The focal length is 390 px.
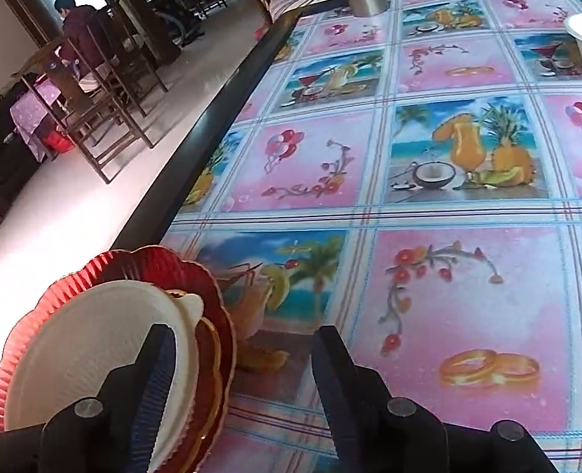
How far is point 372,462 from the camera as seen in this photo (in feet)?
0.23

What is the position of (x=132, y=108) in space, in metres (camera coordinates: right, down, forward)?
(-1.372, -1.143, 3.071)

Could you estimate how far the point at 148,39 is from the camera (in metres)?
3.57

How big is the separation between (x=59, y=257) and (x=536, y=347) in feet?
7.63

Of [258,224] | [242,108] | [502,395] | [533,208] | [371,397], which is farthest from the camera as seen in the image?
[242,108]

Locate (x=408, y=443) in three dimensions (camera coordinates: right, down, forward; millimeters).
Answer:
(25, 42, 68)

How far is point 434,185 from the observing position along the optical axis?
0.26m

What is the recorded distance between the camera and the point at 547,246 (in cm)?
19.5

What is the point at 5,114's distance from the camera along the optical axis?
3.21 m

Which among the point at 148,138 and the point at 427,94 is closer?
the point at 427,94

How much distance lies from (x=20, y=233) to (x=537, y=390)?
325.5 centimetres

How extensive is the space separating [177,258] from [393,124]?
21.8 cm

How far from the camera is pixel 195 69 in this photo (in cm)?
325.1

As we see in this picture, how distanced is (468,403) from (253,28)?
3.97 metres

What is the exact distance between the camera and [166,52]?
3.77m

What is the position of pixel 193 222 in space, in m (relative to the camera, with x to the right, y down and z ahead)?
(-0.087, -0.013, 0.337)

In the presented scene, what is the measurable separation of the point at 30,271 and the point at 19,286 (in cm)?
12.5

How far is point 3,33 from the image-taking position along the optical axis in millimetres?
3414

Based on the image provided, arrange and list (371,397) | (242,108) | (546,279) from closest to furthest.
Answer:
1. (371,397)
2. (546,279)
3. (242,108)

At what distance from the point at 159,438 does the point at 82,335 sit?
0.11 meters

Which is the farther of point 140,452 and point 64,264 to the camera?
point 64,264

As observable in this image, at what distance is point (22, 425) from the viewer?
0.17 m
